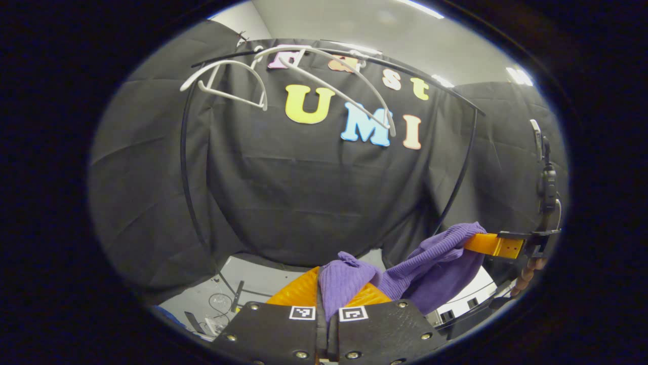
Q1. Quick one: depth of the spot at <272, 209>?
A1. 987 mm

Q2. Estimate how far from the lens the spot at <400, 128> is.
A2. 1031 mm

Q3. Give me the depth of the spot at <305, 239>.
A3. 1061 mm

